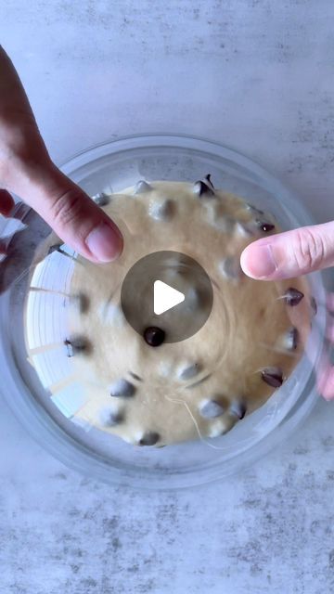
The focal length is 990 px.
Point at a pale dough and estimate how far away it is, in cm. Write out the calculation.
Location: (199, 359)
Endpoints: (160, 445), (207, 181)
Size in pixels = √((207 − 160)² + (445 − 181)²) = 268 px
True size ≈ 14.5 cm
Depth = focal length × true size / size in pixels = 990 × 14.5 / 268 = 53.6 cm
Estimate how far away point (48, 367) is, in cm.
56.0
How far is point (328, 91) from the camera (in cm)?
60.3
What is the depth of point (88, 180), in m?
0.586
